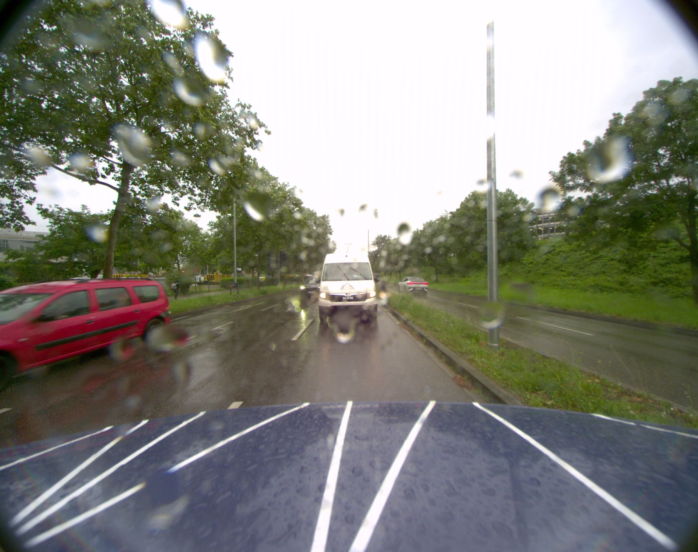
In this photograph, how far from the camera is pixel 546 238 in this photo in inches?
1301

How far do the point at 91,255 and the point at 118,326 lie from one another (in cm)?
3154

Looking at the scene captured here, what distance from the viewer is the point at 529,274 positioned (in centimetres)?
2686

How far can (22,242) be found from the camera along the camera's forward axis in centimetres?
5064

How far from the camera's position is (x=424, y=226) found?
130ft

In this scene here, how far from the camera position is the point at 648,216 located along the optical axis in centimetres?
852

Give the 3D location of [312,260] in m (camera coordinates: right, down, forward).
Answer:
(-8.63, -4.16, 55.61)

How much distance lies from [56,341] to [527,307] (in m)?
17.3

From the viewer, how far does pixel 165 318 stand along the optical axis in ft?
21.7

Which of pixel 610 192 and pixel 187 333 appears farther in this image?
pixel 610 192

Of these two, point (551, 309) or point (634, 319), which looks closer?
point (634, 319)

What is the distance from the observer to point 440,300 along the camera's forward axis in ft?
57.1

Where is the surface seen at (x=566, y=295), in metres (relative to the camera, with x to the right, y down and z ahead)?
(13.60, 1.03, 15.43)

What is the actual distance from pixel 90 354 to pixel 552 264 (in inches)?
1299

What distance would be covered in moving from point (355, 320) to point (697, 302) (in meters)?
13.7

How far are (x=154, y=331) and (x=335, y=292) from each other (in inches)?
194

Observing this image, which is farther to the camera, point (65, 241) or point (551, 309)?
point (65, 241)

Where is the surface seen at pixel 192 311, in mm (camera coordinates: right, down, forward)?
(-7631, 1585, 11856)

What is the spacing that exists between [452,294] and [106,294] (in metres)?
23.5

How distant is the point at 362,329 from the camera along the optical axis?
760 centimetres

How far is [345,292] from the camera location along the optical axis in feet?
26.1

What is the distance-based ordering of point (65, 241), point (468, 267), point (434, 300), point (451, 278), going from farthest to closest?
point (468, 267) > point (451, 278) > point (65, 241) > point (434, 300)

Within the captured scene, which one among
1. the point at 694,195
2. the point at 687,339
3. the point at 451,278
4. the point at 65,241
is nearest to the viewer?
the point at 687,339
